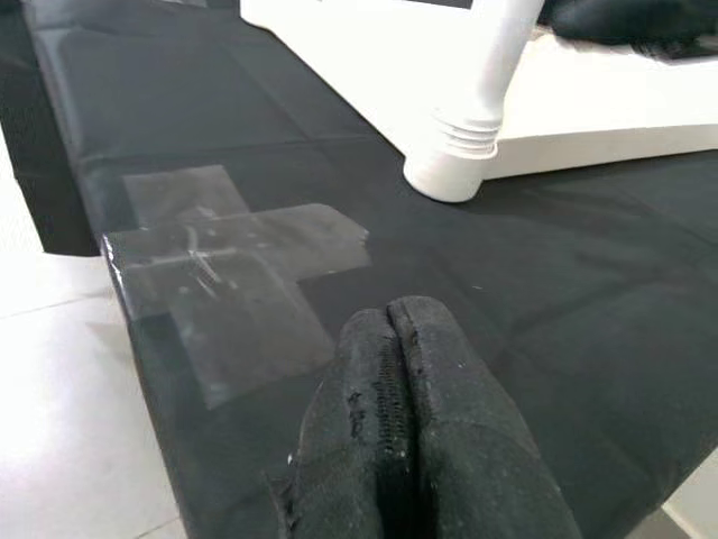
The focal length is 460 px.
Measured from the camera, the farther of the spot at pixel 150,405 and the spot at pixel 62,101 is the spot at pixel 62,101.
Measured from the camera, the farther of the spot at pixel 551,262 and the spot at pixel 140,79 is the spot at pixel 140,79.
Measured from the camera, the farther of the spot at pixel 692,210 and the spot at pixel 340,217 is the spot at pixel 692,210.
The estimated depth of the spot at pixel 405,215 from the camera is 27.4 centimetres.
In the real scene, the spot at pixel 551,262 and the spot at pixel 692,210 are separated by 19.8 centimetres, point to point.
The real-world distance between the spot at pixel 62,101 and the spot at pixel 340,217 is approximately 20.6 centimetres.
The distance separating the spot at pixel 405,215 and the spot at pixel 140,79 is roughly 23.4 centimetres.
